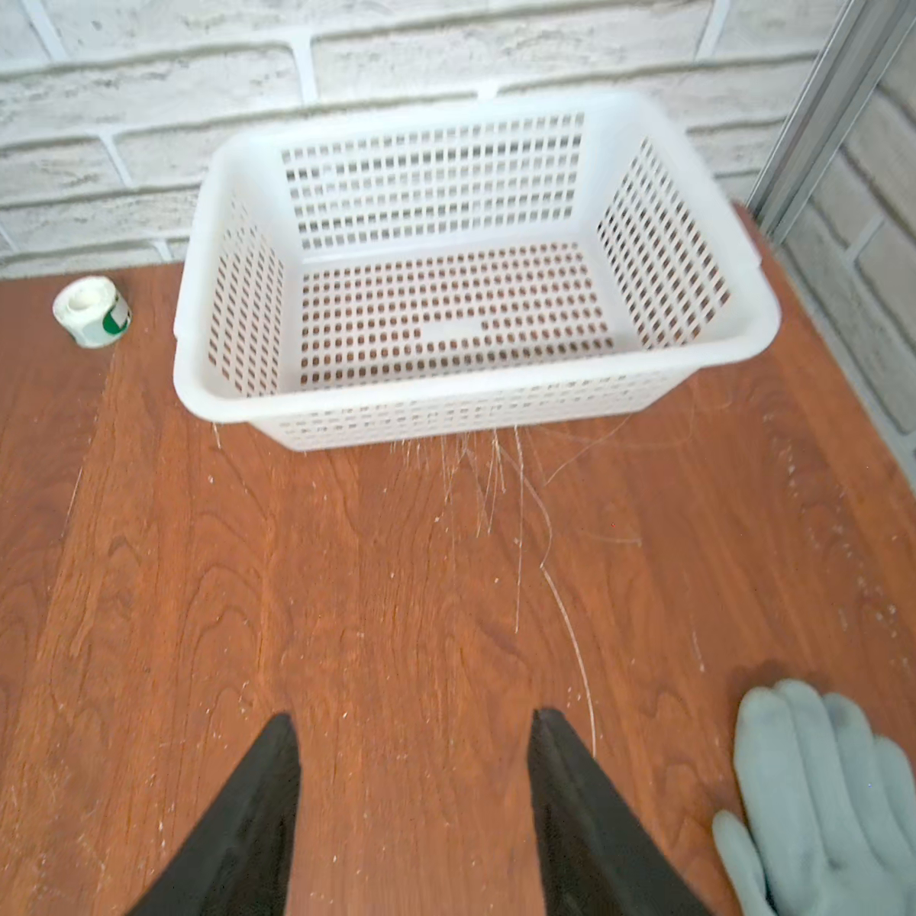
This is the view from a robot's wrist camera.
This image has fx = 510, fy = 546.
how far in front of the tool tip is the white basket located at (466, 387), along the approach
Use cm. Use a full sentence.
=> The along-axis distance from the fingertips to the white basket located at (466, 387) works out to 20.1 centimetres.
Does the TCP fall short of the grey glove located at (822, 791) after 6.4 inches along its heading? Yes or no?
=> No
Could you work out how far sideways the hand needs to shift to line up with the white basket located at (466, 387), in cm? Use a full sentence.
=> The left-right offset of the white basket located at (466, 387) with respect to the end effector is 3.0 centimetres right.
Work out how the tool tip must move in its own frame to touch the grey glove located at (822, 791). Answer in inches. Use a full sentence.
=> The fingertips will meet the grey glove located at (822, 791) after a gripper-frame move of 8.1 inches right, 6.7 inches down and 3.6 inches forward.
